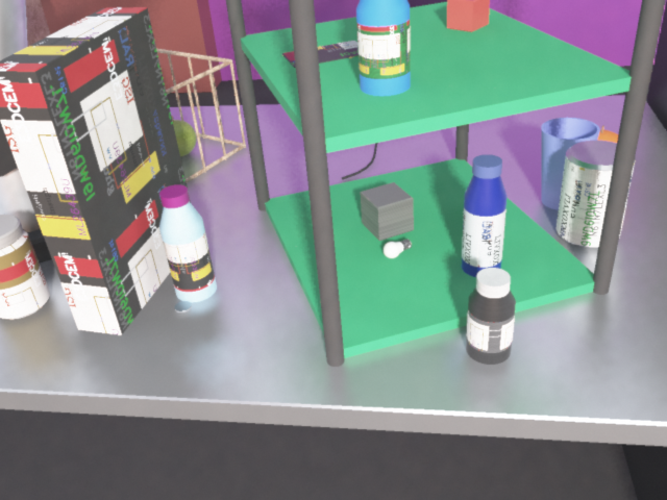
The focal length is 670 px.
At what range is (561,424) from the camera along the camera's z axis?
0.595 metres

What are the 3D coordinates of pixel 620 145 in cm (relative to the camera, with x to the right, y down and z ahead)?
(27.1, -9.9, 63.5)

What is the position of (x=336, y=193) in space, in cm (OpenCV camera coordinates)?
(0.4, -8.0, 93.5)

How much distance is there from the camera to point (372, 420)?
2.045ft

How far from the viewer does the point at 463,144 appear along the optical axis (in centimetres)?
97.7

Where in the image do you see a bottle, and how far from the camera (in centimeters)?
(484,216), 70.3 centimeters

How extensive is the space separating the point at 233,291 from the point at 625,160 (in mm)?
441

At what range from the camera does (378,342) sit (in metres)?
0.677

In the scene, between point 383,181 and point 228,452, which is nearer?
point 383,181

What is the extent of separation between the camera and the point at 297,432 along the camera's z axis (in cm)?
140.1

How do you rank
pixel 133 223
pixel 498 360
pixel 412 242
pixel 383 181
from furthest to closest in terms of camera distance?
pixel 383 181 → pixel 412 242 → pixel 133 223 → pixel 498 360

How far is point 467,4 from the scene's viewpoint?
0.735 m

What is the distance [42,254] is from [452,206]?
0.539 m

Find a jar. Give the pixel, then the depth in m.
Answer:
(5, 266), 0.725 m

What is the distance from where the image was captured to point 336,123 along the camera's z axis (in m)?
0.564

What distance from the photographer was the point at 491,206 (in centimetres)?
69.6

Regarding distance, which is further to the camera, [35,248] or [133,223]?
[35,248]

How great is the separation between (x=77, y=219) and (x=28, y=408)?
207 millimetres

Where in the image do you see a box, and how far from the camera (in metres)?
[94, 157], 0.654 metres

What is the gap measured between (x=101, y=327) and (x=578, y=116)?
2.723ft
